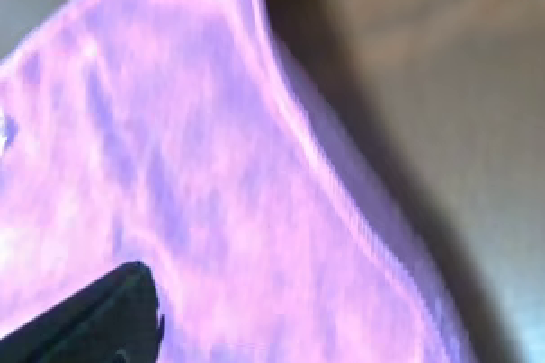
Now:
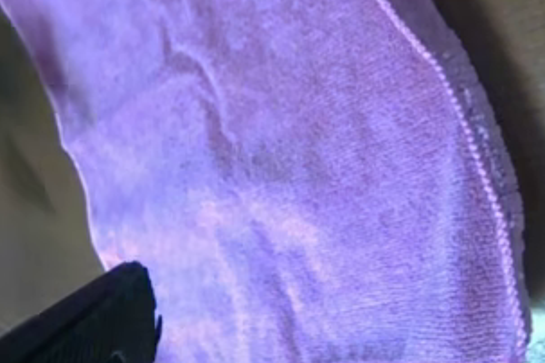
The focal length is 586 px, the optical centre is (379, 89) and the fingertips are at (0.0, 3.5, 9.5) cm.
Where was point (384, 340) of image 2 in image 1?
out of view
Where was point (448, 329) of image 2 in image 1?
out of view
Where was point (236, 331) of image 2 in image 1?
out of view
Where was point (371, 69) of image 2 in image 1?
[339, 265]
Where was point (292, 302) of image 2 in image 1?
out of view
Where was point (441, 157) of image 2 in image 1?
[409, 357]
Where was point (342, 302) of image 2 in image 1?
out of view
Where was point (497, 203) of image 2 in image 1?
out of view
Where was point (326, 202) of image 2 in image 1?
out of view
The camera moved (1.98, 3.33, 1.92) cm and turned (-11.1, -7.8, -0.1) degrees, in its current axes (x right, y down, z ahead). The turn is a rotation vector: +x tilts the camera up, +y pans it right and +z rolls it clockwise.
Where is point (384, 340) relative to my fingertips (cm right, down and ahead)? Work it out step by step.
In image 1: out of view, so can't triangulate
Estimated depth ≈ 23.3 cm
Right of the camera = (x - centre x) × depth / focal length = (384 - 379) × 23.3 / 586 = 0.2 cm
Down from the camera = (y - centre y) × depth / focal length = (340 - 89) × 23.3 / 586 = 10.0 cm
From the fingertips = (right, down, depth) - fingertips = (0.2, 10.0, 23.3) - (0.0, 3.5, 9.5) = (0.2, 6.5, 13.8) cm
Would closing now pinch that exact spot? no
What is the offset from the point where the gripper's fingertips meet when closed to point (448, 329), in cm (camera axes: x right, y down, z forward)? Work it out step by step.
In image 1: out of view, so can't triangulate
Estimated depth ≈ 20.7 cm
Right of the camera = (x - centre x) × depth / focal length = (448 - 379) × 20.7 / 586 = 2.4 cm
Down from the camera = (y - centre y) × depth / focal length = (329 - 89) × 20.7 / 586 = 8.5 cm
From the fingertips = (right, down, depth) - fingertips = (2.4, 8.5, 20.7) - (0.0, 3.5, 9.5) = (2.4, 5.0, 11.2) cm
Would closing now pinch that exact spot? no
